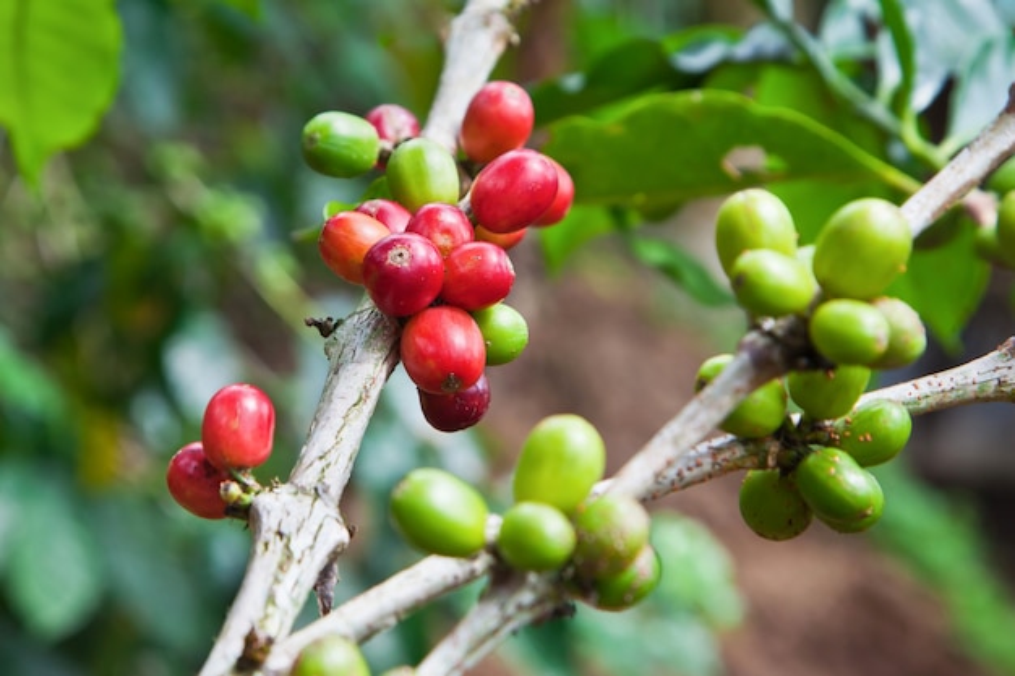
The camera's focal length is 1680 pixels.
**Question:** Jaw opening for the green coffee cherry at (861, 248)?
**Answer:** 1.3 centimetres.

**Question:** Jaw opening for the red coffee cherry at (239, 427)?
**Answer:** 1.4 centimetres.

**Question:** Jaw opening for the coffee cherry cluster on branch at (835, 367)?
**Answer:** 3.5 centimetres.

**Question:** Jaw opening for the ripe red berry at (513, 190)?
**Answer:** 1.2 centimetres.

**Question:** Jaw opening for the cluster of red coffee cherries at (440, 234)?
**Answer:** 4.3 centimetres.

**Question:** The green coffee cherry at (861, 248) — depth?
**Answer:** 24.9 centimetres.

